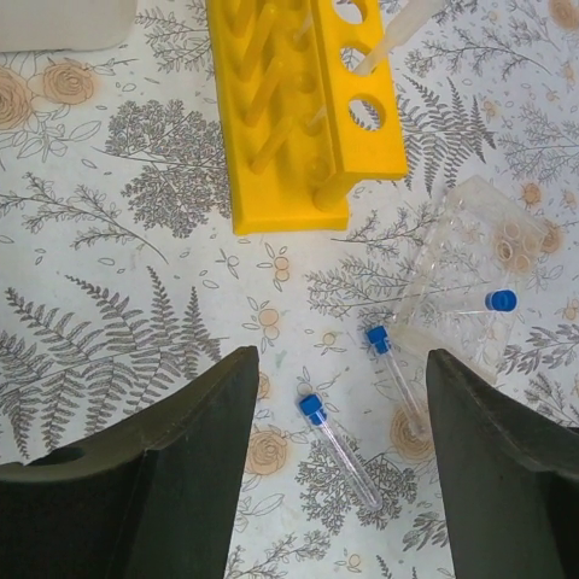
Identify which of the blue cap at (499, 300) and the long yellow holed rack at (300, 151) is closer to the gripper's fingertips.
the blue cap
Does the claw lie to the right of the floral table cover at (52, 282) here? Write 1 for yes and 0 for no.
1
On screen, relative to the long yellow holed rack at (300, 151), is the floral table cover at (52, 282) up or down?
down
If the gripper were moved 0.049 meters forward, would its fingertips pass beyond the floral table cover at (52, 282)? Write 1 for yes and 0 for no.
0
